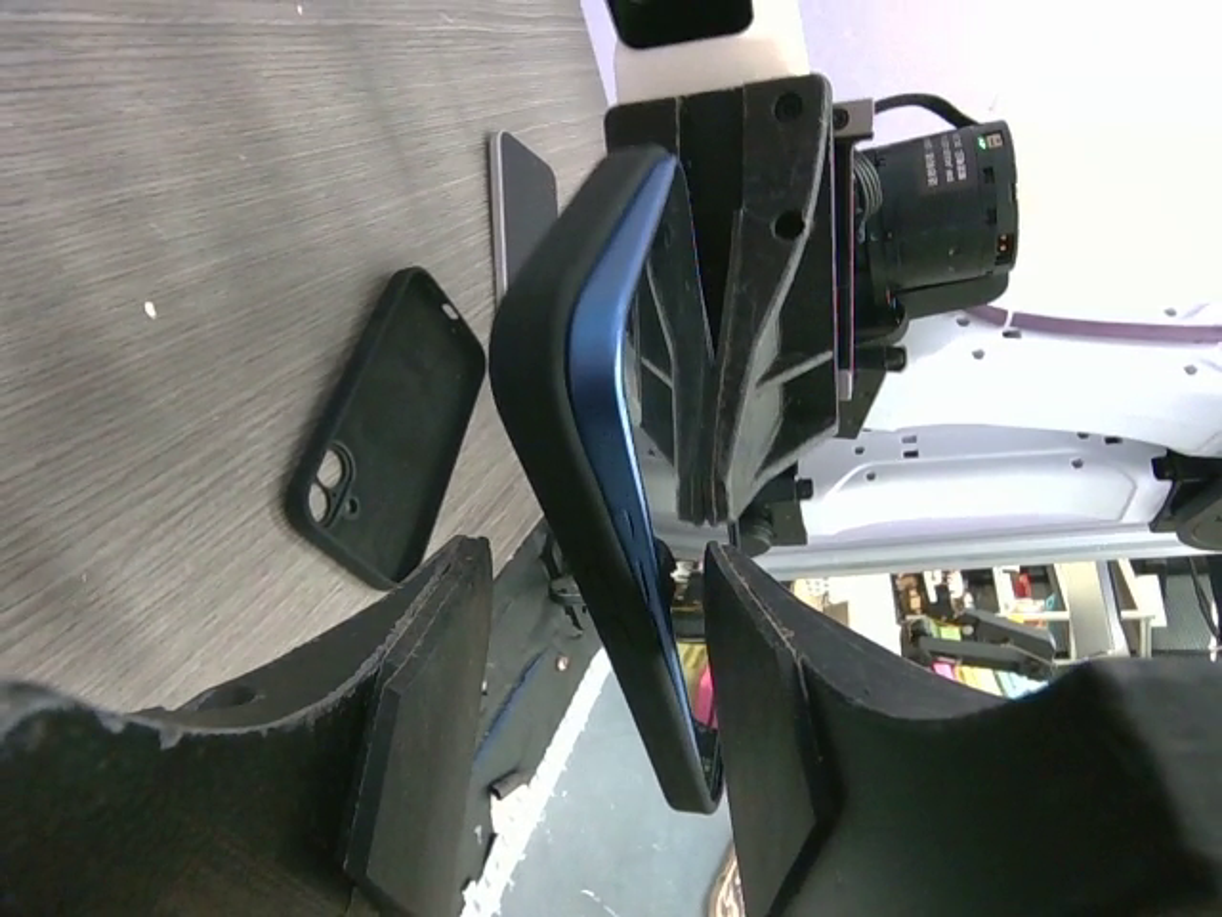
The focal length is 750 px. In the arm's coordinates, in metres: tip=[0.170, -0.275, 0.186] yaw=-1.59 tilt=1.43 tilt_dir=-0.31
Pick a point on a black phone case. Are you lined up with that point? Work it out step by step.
Black phone case: at (401, 405)
Going straight down, the gripper lands at: (83, 618)
Gap right in the picture ≈ 0.115 m
Gap up in the picture ≈ 0.117 m
Picture right, in the arm's axes = (cos(yaw), sin(yaw)) = (cos(-1.59), sin(-1.59)) = (-0.019, -1.000)
Picture up, in the arm's axes = (-sin(yaw), cos(yaw)) = (1.000, -0.019)
Move = gap right × picture right + gap up × picture up = 0.115 × (-0.019, -1.000) + 0.117 × (1.000, -0.019) = (0.115, -0.117) m
Goal = tip + move = (0.170, -0.275) + (0.115, -0.117) = (0.285, -0.392) m
Distance to move = √(0.115² + (-0.117)²) = 0.164 m
Lined up (within 0.02 m)? 0.164 ≥ 0.02, so no
